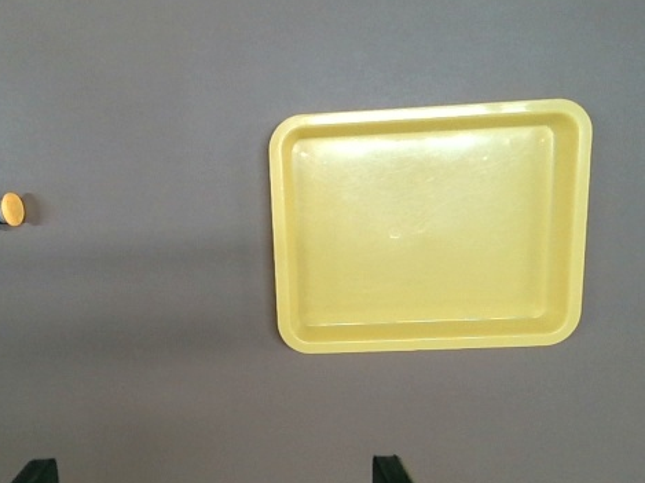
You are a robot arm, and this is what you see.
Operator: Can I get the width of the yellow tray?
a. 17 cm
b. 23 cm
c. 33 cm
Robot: c
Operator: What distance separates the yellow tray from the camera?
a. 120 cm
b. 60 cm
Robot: b
